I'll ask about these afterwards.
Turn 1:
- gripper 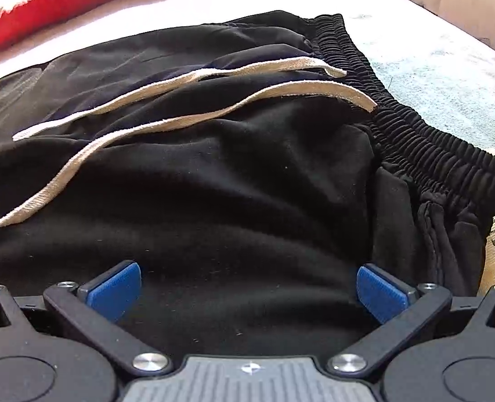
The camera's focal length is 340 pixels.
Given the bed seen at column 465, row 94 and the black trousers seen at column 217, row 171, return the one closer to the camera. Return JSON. {"result": "black trousers"}
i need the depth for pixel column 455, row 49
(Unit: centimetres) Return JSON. {"result_cm": 30.9}
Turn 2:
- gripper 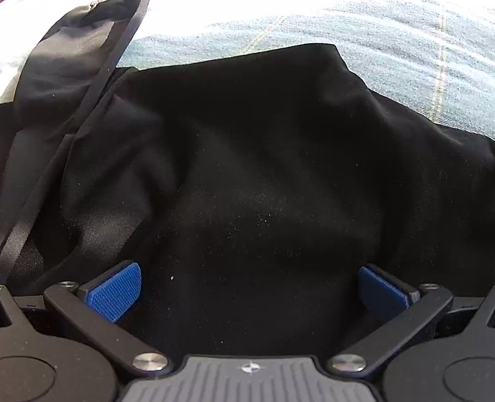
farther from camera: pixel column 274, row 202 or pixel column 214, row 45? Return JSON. {"result": "pixel column 214, row 45"}
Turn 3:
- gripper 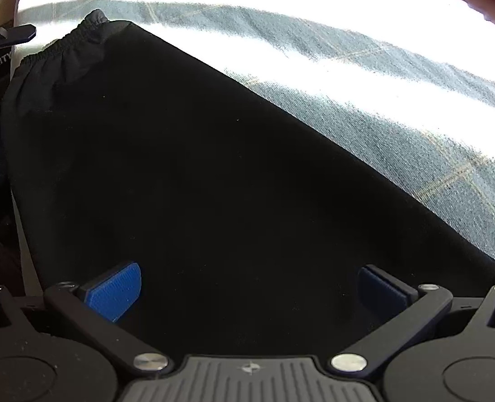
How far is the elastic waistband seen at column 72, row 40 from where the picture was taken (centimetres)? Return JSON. {"result_cm": 30.1}
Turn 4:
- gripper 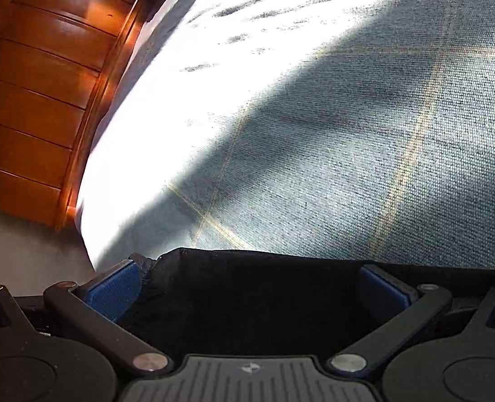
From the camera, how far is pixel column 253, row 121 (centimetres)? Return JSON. {"result_cm": 26.7}
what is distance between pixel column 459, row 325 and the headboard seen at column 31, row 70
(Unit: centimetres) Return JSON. {"result_cm": 107.6}
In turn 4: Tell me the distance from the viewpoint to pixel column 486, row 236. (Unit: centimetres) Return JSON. {"result_cm": 11.2}
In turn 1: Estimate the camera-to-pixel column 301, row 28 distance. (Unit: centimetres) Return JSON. {"result_cm": 28.8}
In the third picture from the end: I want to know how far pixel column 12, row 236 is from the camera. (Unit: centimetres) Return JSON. {"result_cm": 18.1}
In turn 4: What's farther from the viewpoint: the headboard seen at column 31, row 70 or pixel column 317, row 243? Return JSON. {"result": "headboard seen at column 31, row 70"}
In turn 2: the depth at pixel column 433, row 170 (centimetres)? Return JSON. {"result_cm": 15.7}
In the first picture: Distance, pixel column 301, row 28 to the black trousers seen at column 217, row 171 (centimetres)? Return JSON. {"result_cm": 19.2}
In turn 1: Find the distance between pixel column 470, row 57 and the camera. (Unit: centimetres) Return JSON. {"result_cm": 29.9}
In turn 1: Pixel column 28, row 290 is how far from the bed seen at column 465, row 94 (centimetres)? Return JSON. {"result_cm": 36.4}
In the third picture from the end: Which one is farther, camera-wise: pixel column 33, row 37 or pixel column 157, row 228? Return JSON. {"result": "pixel column 33, row 37"}
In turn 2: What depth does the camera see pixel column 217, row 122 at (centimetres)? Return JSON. {"result_cm": 20.8}
